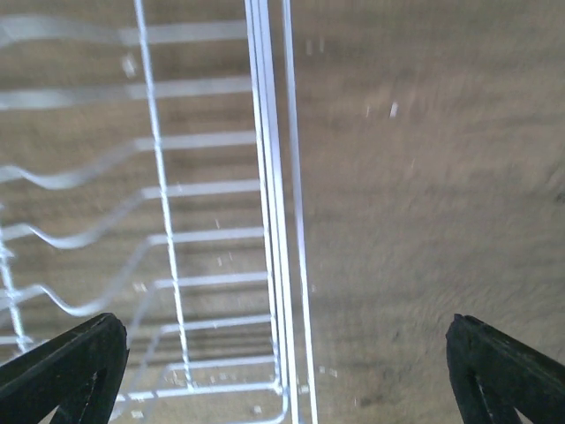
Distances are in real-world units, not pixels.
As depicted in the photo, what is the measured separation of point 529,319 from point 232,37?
0.300 meters

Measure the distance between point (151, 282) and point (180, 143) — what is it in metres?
0.102

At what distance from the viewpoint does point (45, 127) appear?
22.9cm

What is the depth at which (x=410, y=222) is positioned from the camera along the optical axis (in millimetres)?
248

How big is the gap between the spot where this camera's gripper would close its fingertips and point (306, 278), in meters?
0.159

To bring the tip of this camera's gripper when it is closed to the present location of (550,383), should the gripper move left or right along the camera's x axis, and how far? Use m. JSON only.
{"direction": "right", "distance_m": 0.045}

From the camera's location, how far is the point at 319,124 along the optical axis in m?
0.234

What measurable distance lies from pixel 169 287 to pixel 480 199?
23.4 cm

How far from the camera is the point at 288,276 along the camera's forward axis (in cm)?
25.2

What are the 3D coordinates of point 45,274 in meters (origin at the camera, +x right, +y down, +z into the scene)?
(-0.169, 0.045, 0.245)

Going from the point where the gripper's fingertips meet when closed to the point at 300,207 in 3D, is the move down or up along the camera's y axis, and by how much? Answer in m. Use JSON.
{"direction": "up", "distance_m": 0.038}

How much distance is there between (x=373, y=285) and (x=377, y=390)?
0.088m

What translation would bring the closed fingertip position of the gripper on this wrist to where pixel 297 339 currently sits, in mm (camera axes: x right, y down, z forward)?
(11, 62, 165)

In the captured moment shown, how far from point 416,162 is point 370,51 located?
0.081 metres

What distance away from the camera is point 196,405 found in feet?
0.875

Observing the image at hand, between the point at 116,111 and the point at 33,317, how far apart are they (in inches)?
6.41

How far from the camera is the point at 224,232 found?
0.245 m

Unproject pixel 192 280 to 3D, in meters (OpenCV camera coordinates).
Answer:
(-0.064, 0.050, 0.250)

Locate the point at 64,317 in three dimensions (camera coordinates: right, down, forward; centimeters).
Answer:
(-15.9, 7.8, 25.1)

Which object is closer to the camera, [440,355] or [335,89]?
[335,89]

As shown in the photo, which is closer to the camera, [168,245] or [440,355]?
[168,245]

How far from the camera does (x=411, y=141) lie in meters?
0.238

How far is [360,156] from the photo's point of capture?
23.9 centimetres

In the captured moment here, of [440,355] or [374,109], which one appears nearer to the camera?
[374,109]

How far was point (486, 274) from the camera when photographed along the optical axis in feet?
0.840
